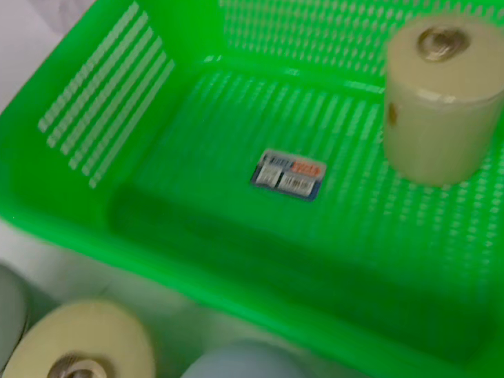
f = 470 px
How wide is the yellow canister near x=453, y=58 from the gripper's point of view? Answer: 7.4 centimetres
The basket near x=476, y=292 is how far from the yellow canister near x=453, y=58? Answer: 14.1 centimetres
